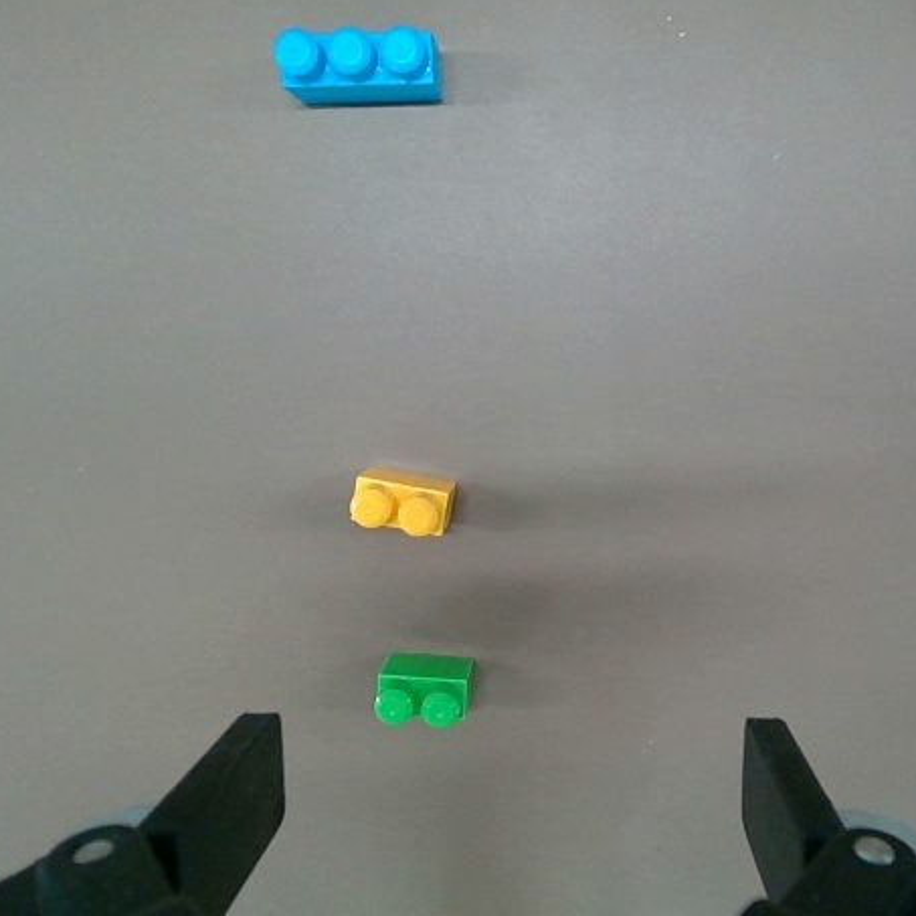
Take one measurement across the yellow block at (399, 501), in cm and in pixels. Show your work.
Physical size ≈ 6.3 cm
Edges: (354, 493), (450, 511)
Apparent size = √((450 − 354)² + (511 − 493)²) = 98 px
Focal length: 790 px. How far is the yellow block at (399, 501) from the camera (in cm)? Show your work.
Distance from the camera = focal length × physical size / apparent size = 790 × 6.3 / 98 = 50.8 cm
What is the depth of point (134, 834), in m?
0.112
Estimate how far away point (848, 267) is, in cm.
54.0
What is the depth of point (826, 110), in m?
0.523
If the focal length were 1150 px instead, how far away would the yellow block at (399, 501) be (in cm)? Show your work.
Distance from the camera = focal length × physical size / apparent size = 1150 × 6.3 / 98 = 73.9 cm
